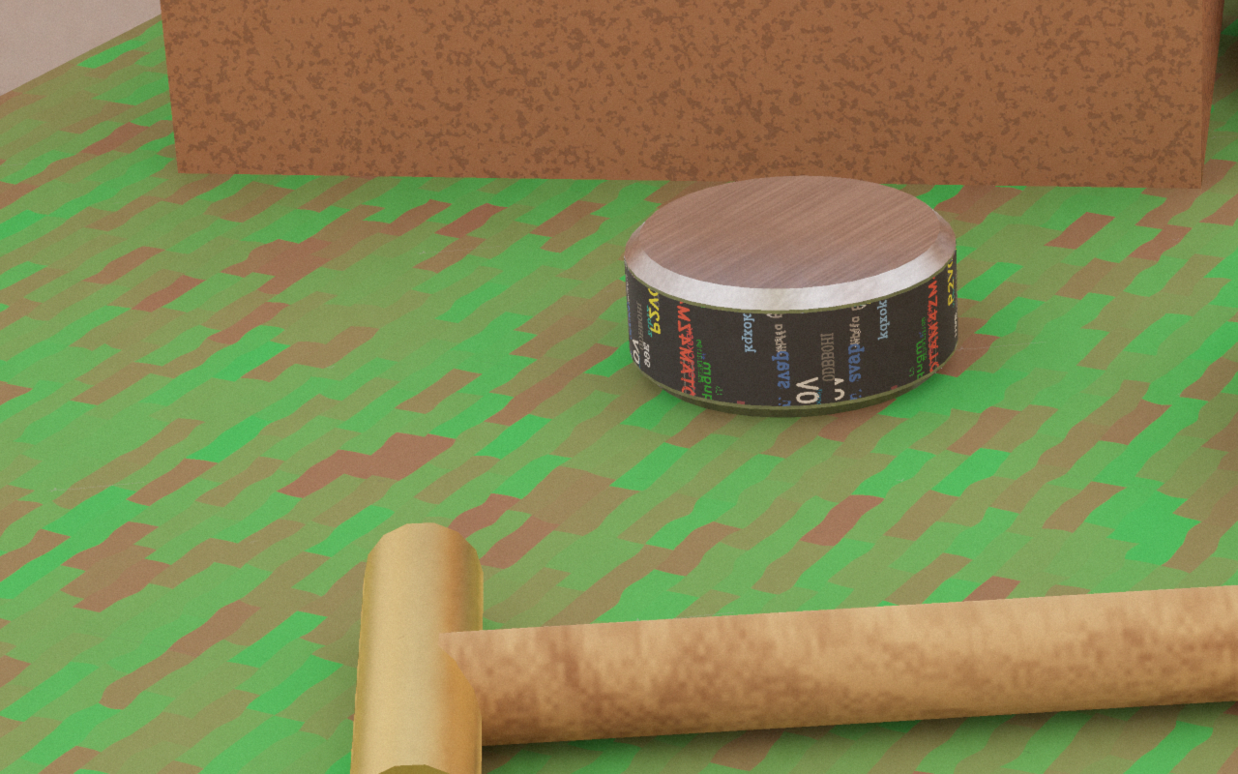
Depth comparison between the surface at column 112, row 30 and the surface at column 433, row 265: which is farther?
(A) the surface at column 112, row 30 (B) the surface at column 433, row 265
A

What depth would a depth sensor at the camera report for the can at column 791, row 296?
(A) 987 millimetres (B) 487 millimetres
A

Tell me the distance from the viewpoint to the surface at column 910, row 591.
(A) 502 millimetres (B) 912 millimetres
B

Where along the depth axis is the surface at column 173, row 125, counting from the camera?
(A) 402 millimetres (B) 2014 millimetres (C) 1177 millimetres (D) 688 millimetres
C

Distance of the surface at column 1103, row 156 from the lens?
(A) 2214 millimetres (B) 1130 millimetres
B

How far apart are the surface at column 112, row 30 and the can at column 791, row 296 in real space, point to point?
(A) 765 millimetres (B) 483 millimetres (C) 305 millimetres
A

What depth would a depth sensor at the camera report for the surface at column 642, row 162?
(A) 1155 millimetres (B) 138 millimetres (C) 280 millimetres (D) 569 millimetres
A

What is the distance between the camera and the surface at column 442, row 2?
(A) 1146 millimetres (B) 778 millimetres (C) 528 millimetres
A

